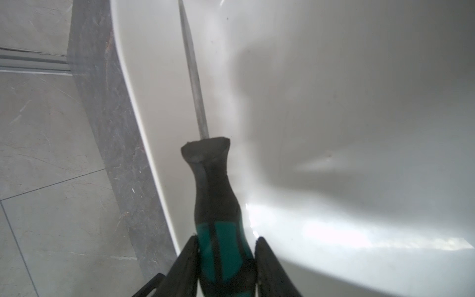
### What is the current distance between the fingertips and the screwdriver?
24 mm

